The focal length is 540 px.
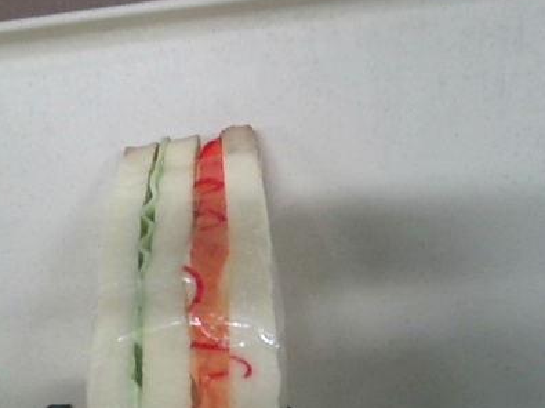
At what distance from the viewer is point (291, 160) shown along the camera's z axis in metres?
0.194

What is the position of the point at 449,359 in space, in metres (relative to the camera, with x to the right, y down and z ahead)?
(0.065, 0.058, 0.203)

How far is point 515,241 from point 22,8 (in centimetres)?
19.3

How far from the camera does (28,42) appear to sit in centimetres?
18.5

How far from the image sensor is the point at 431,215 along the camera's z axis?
0.647 ft

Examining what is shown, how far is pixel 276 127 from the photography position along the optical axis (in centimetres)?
19.2

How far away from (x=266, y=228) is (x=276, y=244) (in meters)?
0.050

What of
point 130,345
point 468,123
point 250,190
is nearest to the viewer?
point 130,345

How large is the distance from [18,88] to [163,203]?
3.08 inches

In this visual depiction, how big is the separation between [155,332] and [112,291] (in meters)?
0.018

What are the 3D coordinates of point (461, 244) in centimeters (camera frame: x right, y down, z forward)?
(6.7, 1.5, 19.9)

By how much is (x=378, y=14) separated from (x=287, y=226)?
0.077 metres

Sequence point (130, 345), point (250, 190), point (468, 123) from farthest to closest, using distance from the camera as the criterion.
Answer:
1. point (468, 123)
2. point (250, 190)
3. point (130, 345)

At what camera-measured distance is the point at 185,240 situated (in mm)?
144

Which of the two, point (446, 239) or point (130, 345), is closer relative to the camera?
point (130, 345)

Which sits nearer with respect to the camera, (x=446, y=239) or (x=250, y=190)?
(x=250, y=190)

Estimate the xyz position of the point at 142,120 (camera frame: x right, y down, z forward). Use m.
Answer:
(-0.046, -0.030, 0.190)

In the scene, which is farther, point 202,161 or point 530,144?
point 530,144

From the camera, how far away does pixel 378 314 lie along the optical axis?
0.656 feet

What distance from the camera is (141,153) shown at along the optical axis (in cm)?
18.3

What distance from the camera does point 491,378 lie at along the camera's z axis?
204 mm

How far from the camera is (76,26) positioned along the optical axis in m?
0.181
